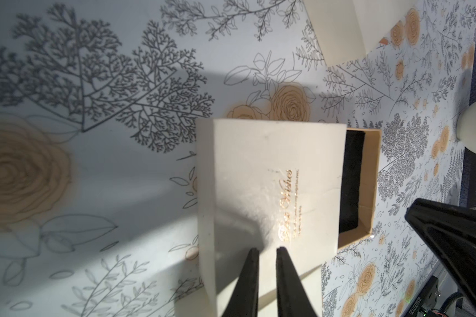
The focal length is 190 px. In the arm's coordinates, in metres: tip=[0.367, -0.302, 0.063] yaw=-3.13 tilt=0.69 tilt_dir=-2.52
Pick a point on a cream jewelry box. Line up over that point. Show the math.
Cream jewelry box: at (269, 166)
Spot straight below the gripper: (260, 252)
Gap right in the image ≈ 0.004 m
Gap up in the image ≈ 0.043 m
Image right, in the arm's axes = (cos(yaw), sin(yaw)) = (cos(-3.13), sin(-3.13)) = (-1.000, -0.012)
Image up, in the arm's axes = (-sin(yaw), cos(yaw)) = (0.012, -1.000)
Move = gap right × image right + gap up × image up = 0.004 × (-1.000, -0.012) + 0.043 × (0.012, -1.000) = (-0.003, -0.043) m
New position = tip + move = (0.367, -0.302) + (-0.003, -0.043) = (0.364, -0.345) m
Length of the move = √((-0.003)² + (-0.043)²) = 0.043 m
Already lined up (within 0.02 m)? 0.043 ≥ 0.02, so no
